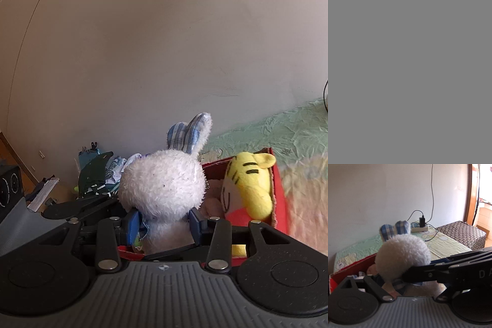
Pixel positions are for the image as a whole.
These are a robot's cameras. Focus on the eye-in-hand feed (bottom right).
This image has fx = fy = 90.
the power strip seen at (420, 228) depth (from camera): 69 cm
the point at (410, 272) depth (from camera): 10 cm
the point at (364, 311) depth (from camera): 4 cm
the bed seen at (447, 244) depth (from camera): 55 cm
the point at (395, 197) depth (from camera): 63 cm
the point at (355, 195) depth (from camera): 47 cm
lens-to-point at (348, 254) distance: 52 cm
